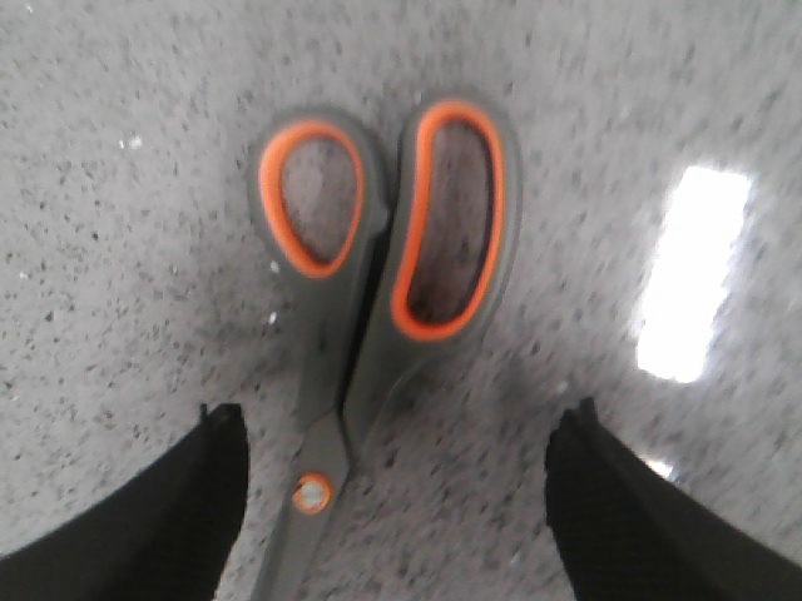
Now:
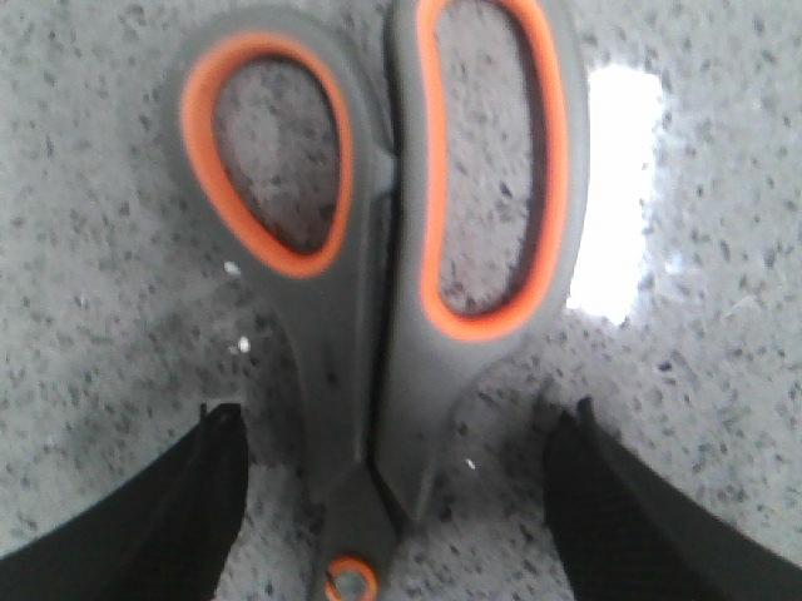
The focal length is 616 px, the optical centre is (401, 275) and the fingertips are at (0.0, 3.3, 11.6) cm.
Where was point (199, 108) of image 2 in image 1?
[273, 161]
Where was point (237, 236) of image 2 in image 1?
[279, 245]
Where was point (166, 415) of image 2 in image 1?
[212, 355]
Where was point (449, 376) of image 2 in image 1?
[401, 359]
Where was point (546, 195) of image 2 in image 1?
[487, 251]
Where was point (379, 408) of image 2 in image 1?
[351, 374]
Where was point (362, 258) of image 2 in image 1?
[357, 272]
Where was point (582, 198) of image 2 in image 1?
[508, 257]
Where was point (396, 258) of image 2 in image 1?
[381, 276]
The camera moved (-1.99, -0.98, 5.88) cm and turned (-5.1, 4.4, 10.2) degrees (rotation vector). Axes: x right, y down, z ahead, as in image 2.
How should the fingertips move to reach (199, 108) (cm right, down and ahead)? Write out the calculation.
Same point in image 1: (273, 161)
Lens distortion: small
Corrected for the turn = (273, 161) rotated by (5.1, -4.4, -10.2) degrees = (196, 130)
Shift in y = 130 - 108 = 22 px
Pixels from centre = 130 - 275 = -145 px
Depth = (focal length · move down - pixels from centre · move ahead) / shift = (616 · (-0.98) - (-145) · 5.88) / 22 = (-603.68 - (-852.6)) / 22 = 248.92 / 22 = 11.3 cm
Right of the camera = (x - centre x) · depth / focal length = (199 - 401) · 11.3 / 616 = -3.7 cm
Down from the camera = (y - centre y) · depth / focal length = (108 - 275) · 11.3 / 616 = -3.1 cm
From the fingertips = (right, down, depth) - fingertips = (-3.7, -3.1, 11.3) - (0.0, 3.3, 11.6) = (-3.7, -6.4, -0.3) cm
Between the fingers? no
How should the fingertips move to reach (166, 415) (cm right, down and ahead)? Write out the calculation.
Same point in image 1: (212, 355)
Lens distortion: small
Corrected for the turn = (212, 355) rotated by (5.1, -4.4, -10.2) degrees = (174, 338)
Shift in y = 338 - 415 = -77 px
Pixels from centre = 338 - 275 = 63 px
Depth = (focal length · move down - pixels from centre · move ahead) / shift = (616 · (-0.98) - 63 · 5.88) / (-77) = (-603.68 - 370.44) / (-77) = -974.12 / (-77) = 12.7 cm
Right of the camera = (x - centre x) · depth / focal length = (166 - 401) · 12.7 / 616 = -4.8 cm
Down from the camera = (y - centre y) · depth / focal length = (415 - 275) · 12.7 / 616 = 2.9 cm
From the fingertips = (right, down, depth) - fingertips = (-4.8, 2.9, 12.7) - (0.0, 3.3, 11.6) = (-4.8, -0.4, 1.1) cm
Between the fingers? maybe
